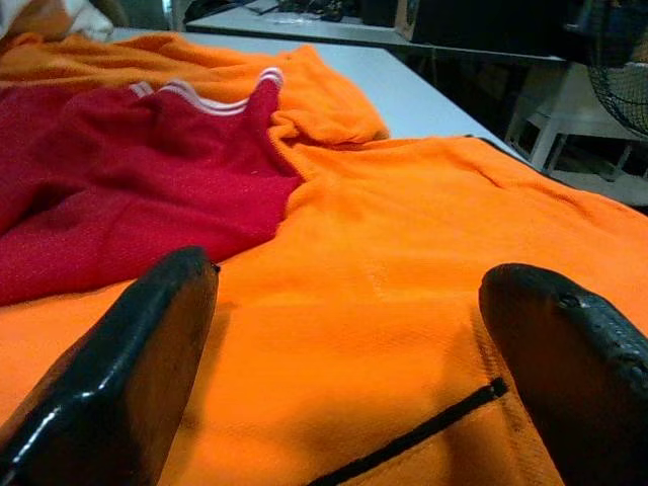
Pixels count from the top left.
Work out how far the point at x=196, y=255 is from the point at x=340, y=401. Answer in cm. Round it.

4 centimetres

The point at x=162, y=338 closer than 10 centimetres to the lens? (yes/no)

yes

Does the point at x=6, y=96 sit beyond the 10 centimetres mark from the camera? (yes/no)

yes

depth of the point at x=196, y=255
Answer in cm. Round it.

9 centimetres

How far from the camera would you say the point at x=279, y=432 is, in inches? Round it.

3 inches

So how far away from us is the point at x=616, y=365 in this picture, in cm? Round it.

6 centimetres

